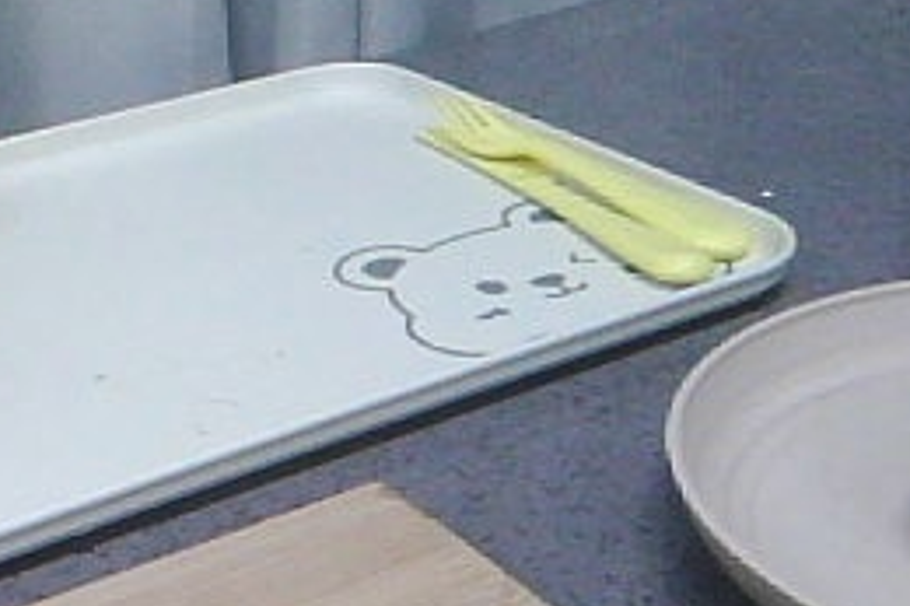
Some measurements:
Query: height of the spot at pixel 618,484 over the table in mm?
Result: 0 millimeters
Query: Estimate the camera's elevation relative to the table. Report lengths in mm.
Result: 235 millimeters
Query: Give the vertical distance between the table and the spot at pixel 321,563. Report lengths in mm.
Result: 15 millimeters
